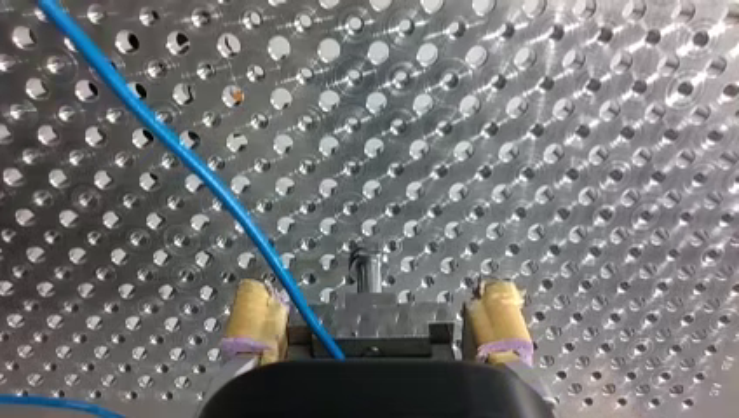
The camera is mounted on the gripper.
Which is closer to the camera if you compare the spot at <354, 67> and the spot at <298, 258>?

the spot at <354, 67>

Which object lies further away from the lens, the spot at <140, 286> or the spot at <448, 18>?

the spot at <140, 286>

How much is the distance from the spot at <448, 18> to the spot at <271, 136> (millimetres)?

88 mm

From where this photo was taken, how far away is the spot at <452, 161> (millimetres)?

234 mm

Where along the depth axis is the spot at <271, 136>, counting from the camera (millimetres)?

227 mm

What is the direct line distance between the spot at <251, 72> and the spot at <354, 67> (millimetres)?

42 mm

What depth does the camera see the spot at <251, 72> at (millimetres)?

215 mm

